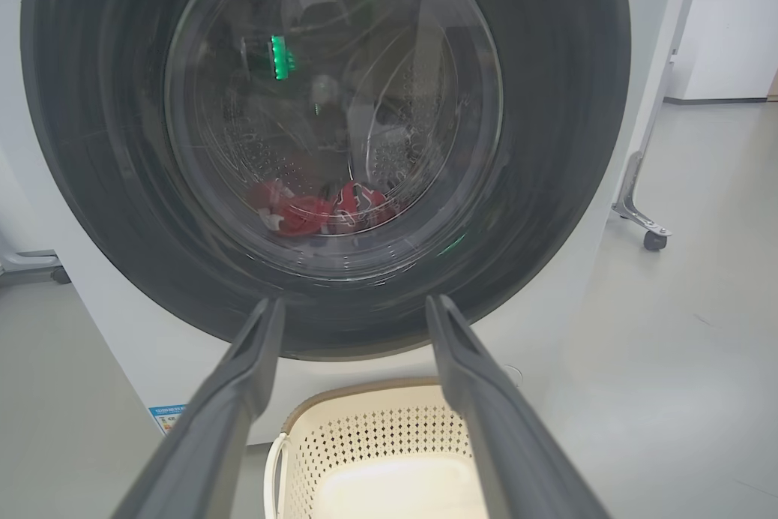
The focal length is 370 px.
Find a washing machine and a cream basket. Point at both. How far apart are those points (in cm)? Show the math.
Washing machine: at (333, 145), depth ≈ 38.7 cm
Cream basket: at (369, 446), depth ≈ 49.1 cm
Offset across the image ≈ 37.8 cm
Depth offset = 49.1 - 38.7 = 10.4 cm
Total distance = sqrt(offset across the image^2 + depth offset^2) = sqrt(37.8^2 + 10.4^2) = 39.2 cm
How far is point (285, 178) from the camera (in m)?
0.405
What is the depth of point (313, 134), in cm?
37.7
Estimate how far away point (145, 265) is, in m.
0.328
